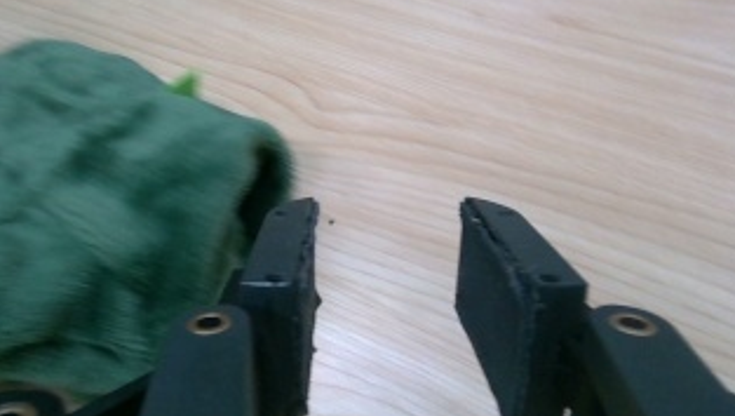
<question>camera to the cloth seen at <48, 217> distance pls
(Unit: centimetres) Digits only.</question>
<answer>14.3</answer>
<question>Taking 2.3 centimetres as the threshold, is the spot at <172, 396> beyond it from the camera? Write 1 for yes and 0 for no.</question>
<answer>1</answer>
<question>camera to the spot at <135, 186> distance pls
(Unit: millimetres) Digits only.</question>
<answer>148</answer>
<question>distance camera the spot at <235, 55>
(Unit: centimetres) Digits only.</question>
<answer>27.8</answer>
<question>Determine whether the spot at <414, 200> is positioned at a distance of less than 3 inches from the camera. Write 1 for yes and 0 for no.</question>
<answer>0</answer>
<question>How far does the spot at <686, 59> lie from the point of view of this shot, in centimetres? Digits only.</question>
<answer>22.9</answer>
